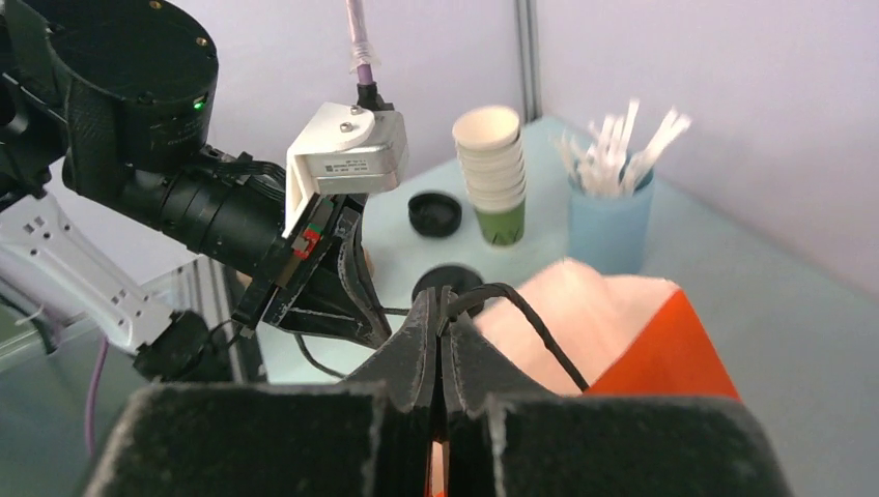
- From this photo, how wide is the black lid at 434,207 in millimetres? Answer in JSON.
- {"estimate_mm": 88}
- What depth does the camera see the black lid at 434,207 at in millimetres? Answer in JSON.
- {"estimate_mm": 783}
